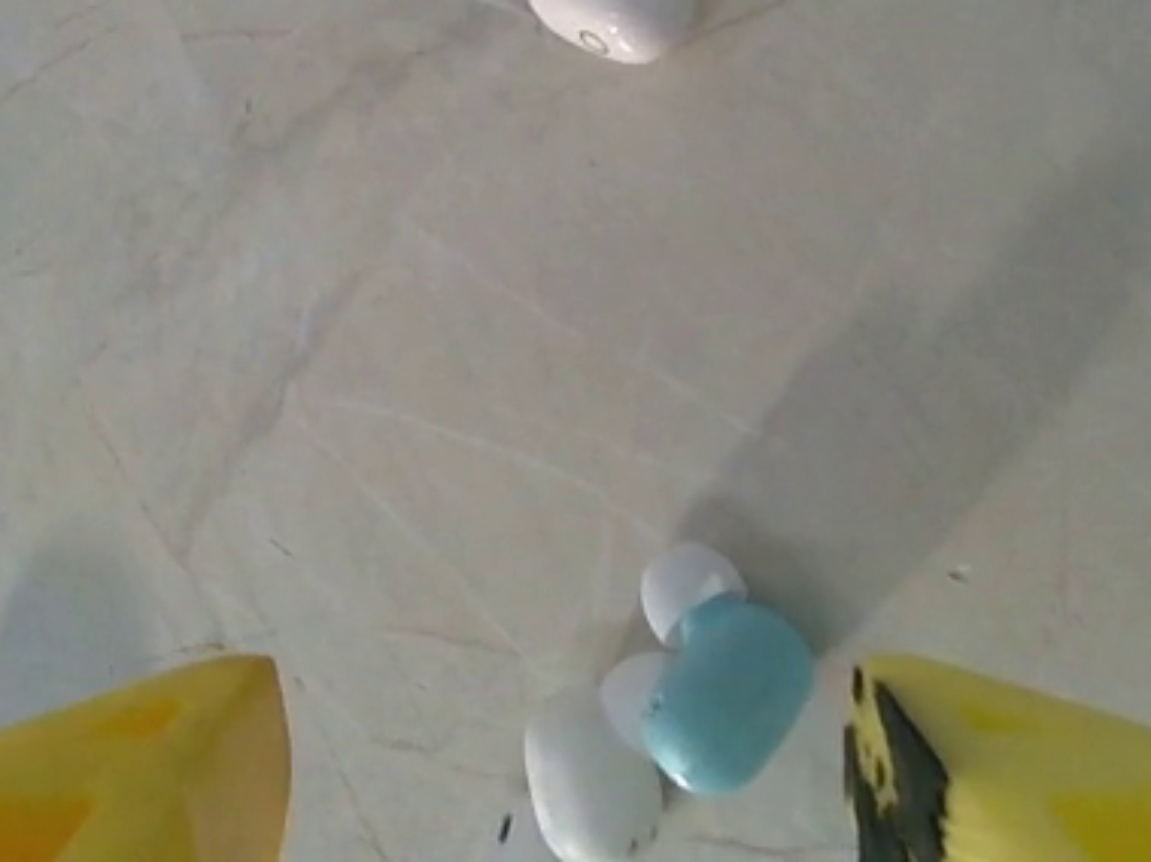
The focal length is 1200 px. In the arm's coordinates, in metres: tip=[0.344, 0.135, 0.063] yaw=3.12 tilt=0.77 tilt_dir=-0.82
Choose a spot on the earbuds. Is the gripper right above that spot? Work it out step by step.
Earbuds: pixel (715, 696)
Where the gripper would land: (824, 597)
Gap right in the picture ~ -0.007 m
Gap up in the picture ~ -0.009 m
Picture right, in the arm's axes = (cos(yaw), sin(yaw)) = (cos(3.12), sin(3.12)) = (-1.000, 0.022)
Picture up, in the arm's axes = (-sin(yaw), cos(yaw)) = (-0.022, -1.000)
Move = gap right * picture right + gap up * picture up = -0.007 * (-1.000, 0.022) + (-0.009) * (-0.022, -1.000) = (0.007, 0.009) m
Target = tip + move = (0.344, 0.135) + (0.007, 0.009) = (0.351, 0.144) m
Length of the move = sqrt(0.007**2 + 0.009**2) = 0.011 m
Lined up (within 0.02 m)? 0.011 < 0.02, so yes
